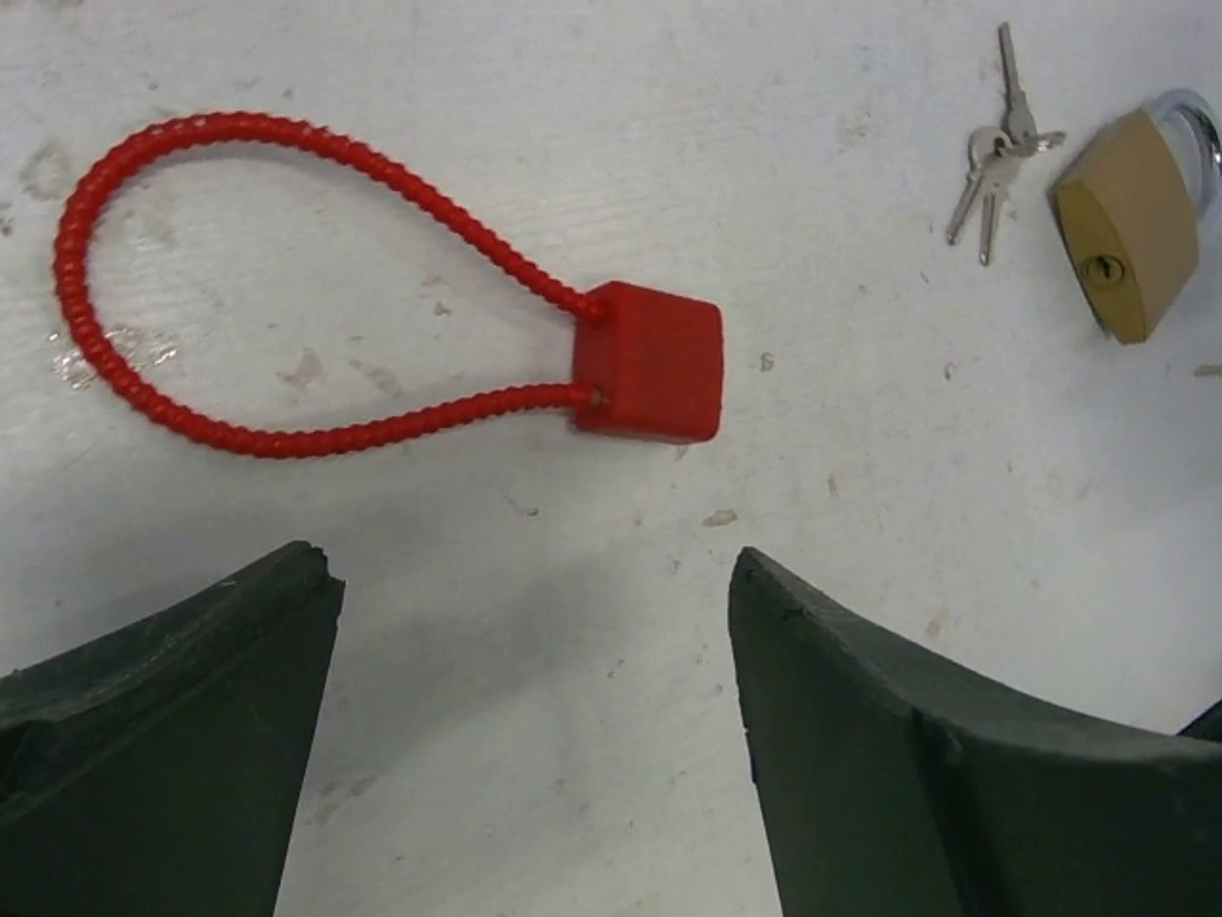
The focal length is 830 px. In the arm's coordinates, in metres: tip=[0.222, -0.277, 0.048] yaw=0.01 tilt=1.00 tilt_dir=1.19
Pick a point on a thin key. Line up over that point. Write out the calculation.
Thin key: at (1020, 123)
Where the gripper would land: (443, 546)
Offset right in the image ≈ 0.200 m
Offset up in the image ≈ 0.134 m
Image right, in the arm's axes = (cos(yaw), sin(yaw)) = (cos(0.01), sin(0.01)) = (1.000, 0.010)
Image up, in the arm's axes = (-sin(yaw), cos(yaw)) = (-0.010, 1.000)
Move = offset right * image right + offset up * image up = 0.200 * (1.000, 0.010) + 0.134 * (-0.010, 1.000) = (0.199, 0.136) m
Goal = tip + move = (0.222, -0.277) + (0.199, 0.136) = (0.421, -0.141) m
Distance to move = sqrt(0.199^2 + 0.136^2) = 0.241 m
Lined up before moving (within 0.02 m)? 0.241 >= 0.02, so no
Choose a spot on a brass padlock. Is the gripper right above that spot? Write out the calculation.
Brass padlock: at (1138, 186)
Where the gripper would land: (443, 546)
Offset right in the image ≈ 0.245 m
Offset up in the image ≈ 0.117 m
Image right, in the arm's axes = (cos(yaw), sin(yaw)) = (cos(0.01), sin(0.01)) = (1.000, 0.010)
Image up, in the arm's axes = (-sin(yaw), cos(yaw)) = (-0.010, 1.000)
Move = offset right * image right + offset up * image up = 0.245 * (1.000, 0.010) + 0.117 * (-0.010, 1.000) = (0.244, 0.119) m
Goal = tip + move = (0.222, -0.277) + (0.244, 0.119) = (0.466, -0.158) m
Distance to move = sqrt(0.244^2 + 0.119^2) = 0.271 m
Lined up (within 0.02 m)? 0.271 >= 0.02, so no
